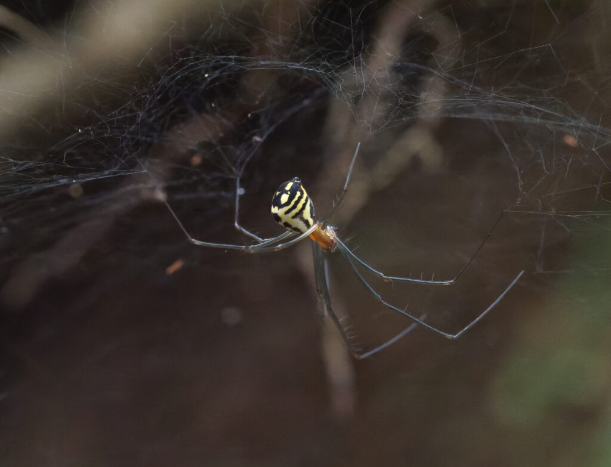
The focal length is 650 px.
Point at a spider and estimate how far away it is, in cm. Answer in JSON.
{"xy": [324, 243], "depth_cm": 6.9}
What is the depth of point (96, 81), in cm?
5.6
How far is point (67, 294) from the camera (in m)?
0.076
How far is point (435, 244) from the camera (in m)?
0.075
